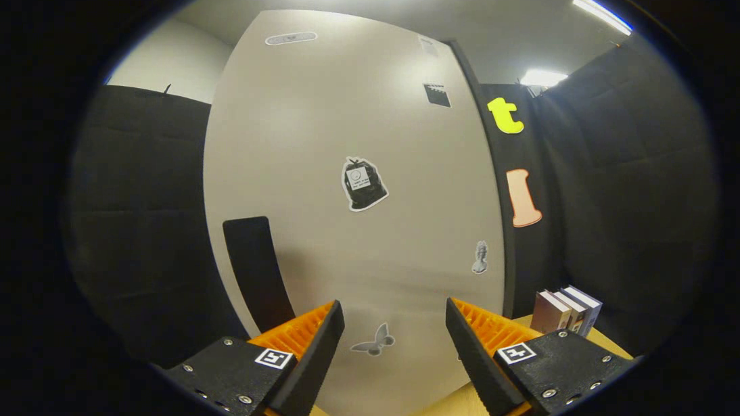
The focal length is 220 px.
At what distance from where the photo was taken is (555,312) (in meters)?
0.327

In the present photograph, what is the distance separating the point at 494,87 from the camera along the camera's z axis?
37.89 inches

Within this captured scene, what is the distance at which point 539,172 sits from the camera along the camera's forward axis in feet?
2.743

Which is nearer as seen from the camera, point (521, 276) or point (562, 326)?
point (562, 326)

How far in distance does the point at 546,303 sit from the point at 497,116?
1.046 metres

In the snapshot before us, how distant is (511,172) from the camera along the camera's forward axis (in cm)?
88.5

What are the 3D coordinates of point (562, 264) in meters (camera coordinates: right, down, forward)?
(0.906, 0.312, 0.726)

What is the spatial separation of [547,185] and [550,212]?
15.0cm

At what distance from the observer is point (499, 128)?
931mm

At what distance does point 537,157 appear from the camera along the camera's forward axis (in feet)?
2.784

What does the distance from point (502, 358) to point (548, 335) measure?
2.7 cm

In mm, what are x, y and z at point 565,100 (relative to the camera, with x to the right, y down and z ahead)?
(939, -630, 634)

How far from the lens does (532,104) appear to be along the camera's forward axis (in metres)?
0.882

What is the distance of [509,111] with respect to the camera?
921mm

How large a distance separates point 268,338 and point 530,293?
3.671 feet

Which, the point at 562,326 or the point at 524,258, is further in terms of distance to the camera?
the point at 524,258

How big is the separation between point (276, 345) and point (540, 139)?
4.263 feet

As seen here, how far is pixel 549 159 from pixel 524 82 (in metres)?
0.630

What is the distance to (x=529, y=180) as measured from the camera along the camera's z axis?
2.785 feet

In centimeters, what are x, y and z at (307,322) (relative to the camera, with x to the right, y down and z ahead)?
(-4.0, 7.9, 11.5)
